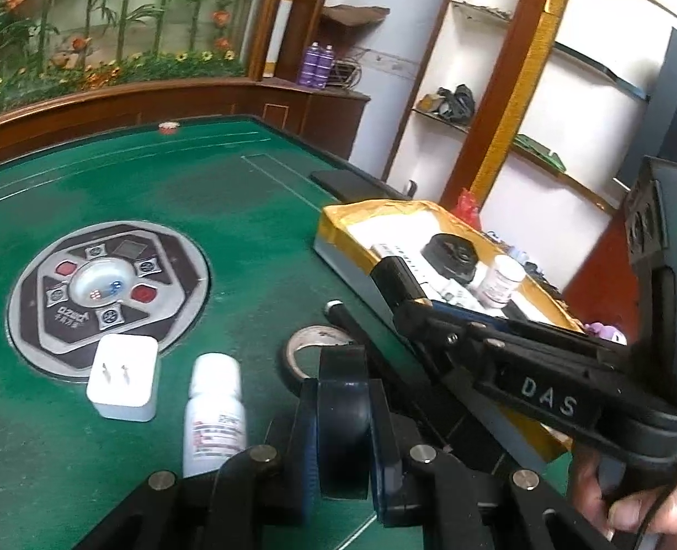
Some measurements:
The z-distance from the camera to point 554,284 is 111.9 centimeters.
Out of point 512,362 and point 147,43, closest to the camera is point 512,362.
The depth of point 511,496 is 5.7 centimeters.
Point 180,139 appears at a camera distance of 45.9 centimeters.
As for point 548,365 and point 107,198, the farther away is point 107,198.
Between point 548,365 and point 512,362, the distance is 1.4 centimeters.
